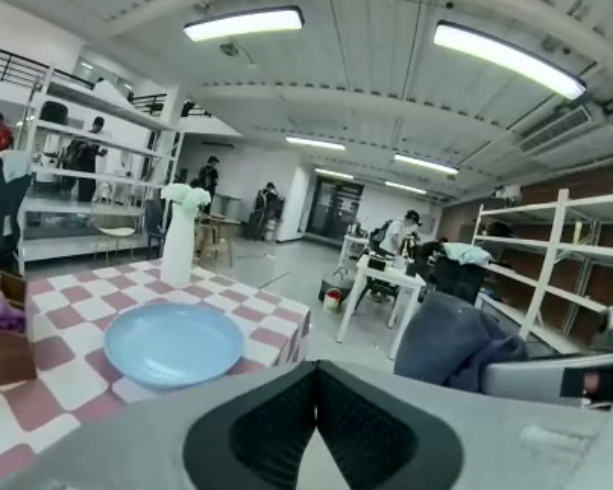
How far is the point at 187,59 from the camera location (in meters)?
2.512

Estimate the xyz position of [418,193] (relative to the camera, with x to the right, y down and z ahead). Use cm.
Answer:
(263.9, -124.0, 504.6)

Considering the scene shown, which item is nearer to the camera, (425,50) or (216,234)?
(425,50)

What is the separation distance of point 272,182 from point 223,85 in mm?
2395

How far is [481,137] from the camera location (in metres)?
2.548

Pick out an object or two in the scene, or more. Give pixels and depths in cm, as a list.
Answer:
- cloth (457, 342): 14.3 cm
- light blue plate (172, 342): 38.7 cm

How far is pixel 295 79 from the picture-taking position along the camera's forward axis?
9.277 feet

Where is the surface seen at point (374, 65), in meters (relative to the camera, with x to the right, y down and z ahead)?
(0.737, -2.017, 2.138)

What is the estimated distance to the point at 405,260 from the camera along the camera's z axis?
2.122 metres

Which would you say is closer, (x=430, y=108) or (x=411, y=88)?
(x=411, y=88)

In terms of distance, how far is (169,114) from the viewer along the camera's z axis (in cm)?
302.6

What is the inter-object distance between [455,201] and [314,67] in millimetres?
4249

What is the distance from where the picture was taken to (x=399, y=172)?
4903mm

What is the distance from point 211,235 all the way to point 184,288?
3.112 m

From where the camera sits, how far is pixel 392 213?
16.808 ft

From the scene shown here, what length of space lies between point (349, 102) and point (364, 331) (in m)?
2.998

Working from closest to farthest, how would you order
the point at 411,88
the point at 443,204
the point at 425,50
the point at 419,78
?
1. the point at 425,50
2. the point at 419,78
3. the point at 411,88
4. the point at 443,204

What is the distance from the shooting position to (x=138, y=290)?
1.753 feet
